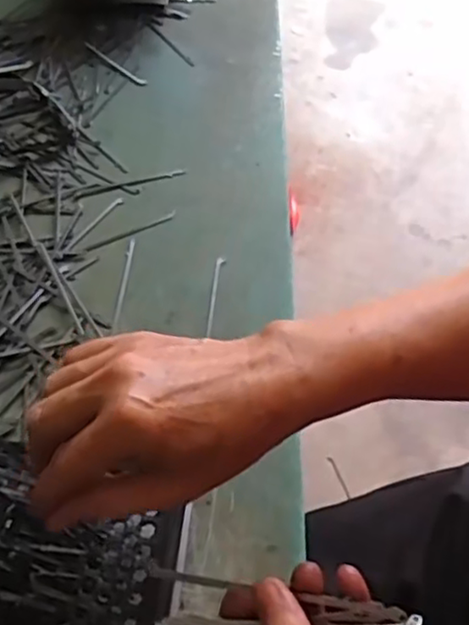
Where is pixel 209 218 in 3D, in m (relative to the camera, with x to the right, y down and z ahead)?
(-0.024, -0.089, 0.604)

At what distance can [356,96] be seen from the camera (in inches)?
63.26

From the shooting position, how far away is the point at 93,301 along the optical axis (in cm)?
55.3

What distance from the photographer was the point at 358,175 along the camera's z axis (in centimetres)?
144.7

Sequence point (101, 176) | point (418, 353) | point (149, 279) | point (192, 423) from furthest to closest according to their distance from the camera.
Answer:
1. point (101, 176)
2. point (149, 279)
3. point (418, 353)
4. point (192, 423)

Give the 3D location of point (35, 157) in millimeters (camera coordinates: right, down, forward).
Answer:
(-205, -160, 655)

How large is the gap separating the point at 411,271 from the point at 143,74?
774mm

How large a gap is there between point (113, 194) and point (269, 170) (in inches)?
6.04

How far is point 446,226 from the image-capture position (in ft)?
4.413

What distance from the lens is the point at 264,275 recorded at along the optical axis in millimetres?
563

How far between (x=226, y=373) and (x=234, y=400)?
0.51 inches

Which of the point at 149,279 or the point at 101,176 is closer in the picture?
the point at 149,279

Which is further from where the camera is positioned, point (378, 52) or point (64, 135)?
point (378, 52)

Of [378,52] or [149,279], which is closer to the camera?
[149,279]

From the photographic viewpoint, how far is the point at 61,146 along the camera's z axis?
0.660m

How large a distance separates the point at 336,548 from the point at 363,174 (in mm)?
1092

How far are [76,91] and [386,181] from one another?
894mm

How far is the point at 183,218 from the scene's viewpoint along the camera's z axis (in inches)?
23.77

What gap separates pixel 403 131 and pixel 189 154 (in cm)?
102.1

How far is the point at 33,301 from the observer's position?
1.812 ft

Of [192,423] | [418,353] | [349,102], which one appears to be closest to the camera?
[192,423]

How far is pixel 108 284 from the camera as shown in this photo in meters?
0.563

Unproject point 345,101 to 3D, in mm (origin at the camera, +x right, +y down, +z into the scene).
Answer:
(281, -534, 1597)
